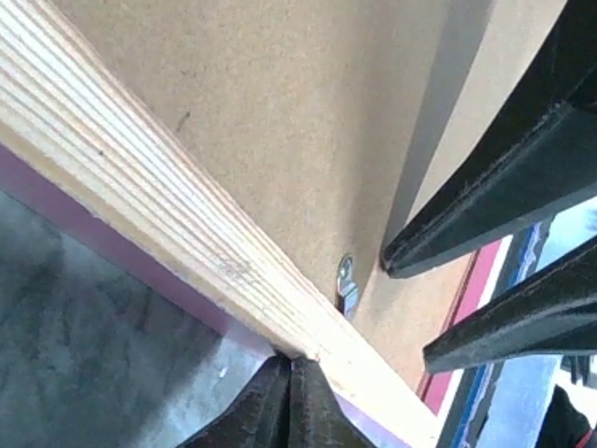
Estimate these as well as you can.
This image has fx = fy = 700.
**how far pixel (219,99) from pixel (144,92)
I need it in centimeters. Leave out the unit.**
1.8

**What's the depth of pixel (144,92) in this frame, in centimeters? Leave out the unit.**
10.1

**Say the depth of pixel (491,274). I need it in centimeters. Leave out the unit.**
29.8

